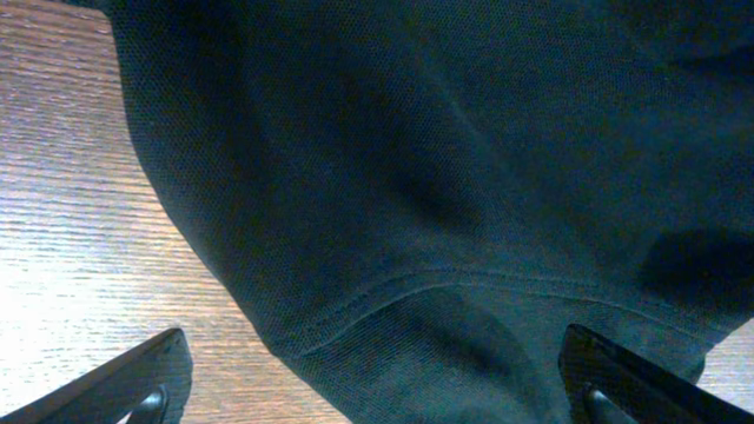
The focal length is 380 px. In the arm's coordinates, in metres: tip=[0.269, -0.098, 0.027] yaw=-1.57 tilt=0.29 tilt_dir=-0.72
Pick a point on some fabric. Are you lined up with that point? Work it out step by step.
Fabric: at (449, 171)
Spot straight below the gripper: (360, 308)
Error right in the picture: about 0.031 m
Error up in the picture: about 0.039 m
Picture right, in the arm's axes = (cos(yaw), sin(yaw)) = (cos(-1.57), sin(-1.57)) = (0.001, -1.000)
Picture up, in the arm's axes = (-sin(yaw), cos(yaw)) = (1.000, 0.001)
Move = error right * picture right + error up * picture up = 0.031 * (0.001, -1.000) + 0.039 * (1.000, 0.001) = (0.039, -0.031) m
Goal = tip + move = (0.269, -0.098) + (0.039, -0.031) = (0.308, -0.129) m
Distance to move = sqrt(0.039^2 + (-0.031)^2) = 0.050 m
Lined up (within 0.02 m)? 0.050 >= 0.02, so no
